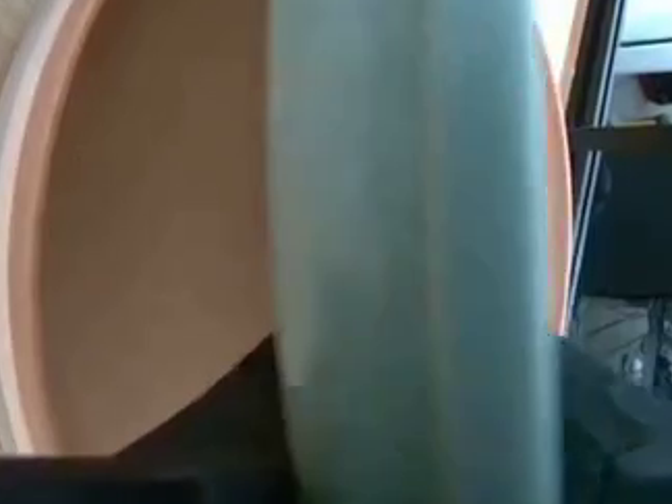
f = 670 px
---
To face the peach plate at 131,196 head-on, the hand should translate 5.6 cm left and 0.6 cm up.
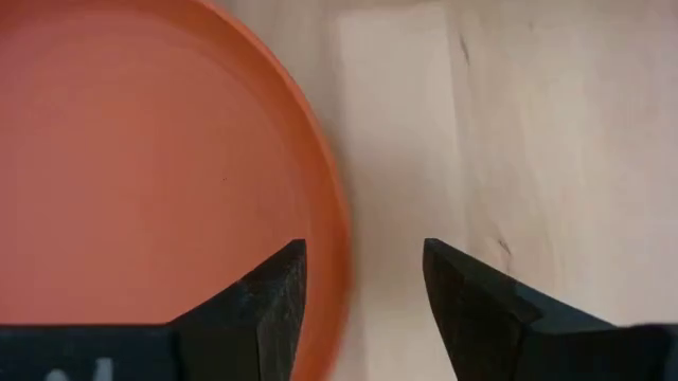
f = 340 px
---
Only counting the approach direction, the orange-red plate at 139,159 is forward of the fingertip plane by 3.1 cm.
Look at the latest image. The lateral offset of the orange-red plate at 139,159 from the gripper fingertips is 8.7 cm left.
